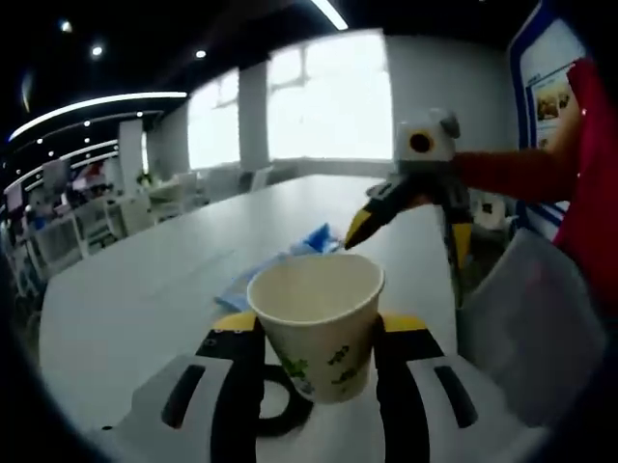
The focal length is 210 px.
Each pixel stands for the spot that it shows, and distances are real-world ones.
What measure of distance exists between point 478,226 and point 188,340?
1.852m

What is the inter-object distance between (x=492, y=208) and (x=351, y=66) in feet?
7.340

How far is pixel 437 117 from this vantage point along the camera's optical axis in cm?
18.4

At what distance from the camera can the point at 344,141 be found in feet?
7.726

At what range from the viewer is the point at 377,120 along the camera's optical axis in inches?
81.73

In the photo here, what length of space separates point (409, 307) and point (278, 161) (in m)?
2.820

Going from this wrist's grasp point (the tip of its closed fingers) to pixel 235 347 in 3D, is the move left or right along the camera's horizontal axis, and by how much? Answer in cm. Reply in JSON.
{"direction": "left", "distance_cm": 3.3}

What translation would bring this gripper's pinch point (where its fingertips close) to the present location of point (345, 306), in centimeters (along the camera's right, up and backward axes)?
(2.1, -0.2, -0.2)

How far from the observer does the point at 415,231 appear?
642 millimetres

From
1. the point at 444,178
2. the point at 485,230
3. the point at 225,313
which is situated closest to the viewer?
the point at 444,178

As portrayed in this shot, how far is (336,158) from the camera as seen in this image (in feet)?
7.995

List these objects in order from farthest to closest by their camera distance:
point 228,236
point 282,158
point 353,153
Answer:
point 282,158
point 353,153
point 228,236

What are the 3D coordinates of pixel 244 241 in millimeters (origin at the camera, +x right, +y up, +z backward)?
(-227, -47, -614)

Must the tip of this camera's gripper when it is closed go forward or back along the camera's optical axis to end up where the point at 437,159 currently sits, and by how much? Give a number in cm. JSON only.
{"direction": "forward", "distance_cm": 7.0}

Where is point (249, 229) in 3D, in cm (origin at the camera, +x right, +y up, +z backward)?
(-24.5, -0.8, -71.5)

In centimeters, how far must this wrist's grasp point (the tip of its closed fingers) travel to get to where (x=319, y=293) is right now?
1.2

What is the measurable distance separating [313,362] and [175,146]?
557.1 cm

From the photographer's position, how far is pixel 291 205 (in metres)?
0.997

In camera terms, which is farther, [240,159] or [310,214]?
[240,159]

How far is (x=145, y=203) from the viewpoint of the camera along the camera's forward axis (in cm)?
215.3

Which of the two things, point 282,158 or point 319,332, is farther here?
point 282,158

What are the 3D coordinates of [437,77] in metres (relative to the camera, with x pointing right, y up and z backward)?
(1.343, 1.662, -1.528)

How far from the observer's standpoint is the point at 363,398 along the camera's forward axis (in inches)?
6.88

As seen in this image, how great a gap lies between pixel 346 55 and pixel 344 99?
2.162 ft

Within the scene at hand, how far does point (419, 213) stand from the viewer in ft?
2.729

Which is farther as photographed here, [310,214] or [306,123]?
[306,123]

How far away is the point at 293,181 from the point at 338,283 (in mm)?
1676
